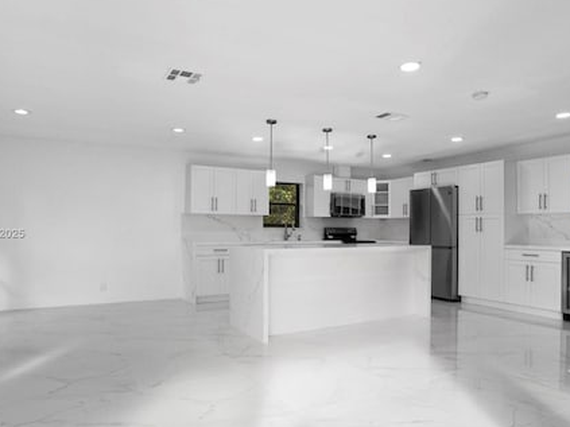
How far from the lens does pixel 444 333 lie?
188 inches

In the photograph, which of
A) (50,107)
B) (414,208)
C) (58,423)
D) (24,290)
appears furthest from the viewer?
(414,208)

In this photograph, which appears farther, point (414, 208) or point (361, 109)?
point (414, 208)

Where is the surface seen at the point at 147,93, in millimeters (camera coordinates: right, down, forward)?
(-1311, -1138, 4241)

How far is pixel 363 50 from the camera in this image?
3.20 metres

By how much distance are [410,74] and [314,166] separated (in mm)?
4823

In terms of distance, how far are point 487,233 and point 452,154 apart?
160 cm

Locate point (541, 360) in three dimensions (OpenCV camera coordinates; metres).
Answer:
(2.23, 1.28, 3.79)

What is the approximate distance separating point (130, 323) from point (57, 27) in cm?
345

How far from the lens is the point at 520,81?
3844 mm

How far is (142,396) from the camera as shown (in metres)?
2.93

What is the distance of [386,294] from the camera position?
556 centimetres

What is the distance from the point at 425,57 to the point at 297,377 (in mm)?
2601

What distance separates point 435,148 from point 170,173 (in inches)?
167

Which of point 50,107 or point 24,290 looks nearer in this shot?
point 50,107

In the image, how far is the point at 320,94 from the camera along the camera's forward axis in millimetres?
4221

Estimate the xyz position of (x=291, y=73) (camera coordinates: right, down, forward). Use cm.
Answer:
(5, -114, 366)

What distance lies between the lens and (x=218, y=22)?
279cm

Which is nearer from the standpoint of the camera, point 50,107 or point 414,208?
point 50,107

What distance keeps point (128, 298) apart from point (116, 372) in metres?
3.53

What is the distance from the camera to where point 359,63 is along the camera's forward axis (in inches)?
136

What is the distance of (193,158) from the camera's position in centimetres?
735

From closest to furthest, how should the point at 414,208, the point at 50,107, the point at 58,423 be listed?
the point at 58,423 < the point at 50,107 < the point at 414,208
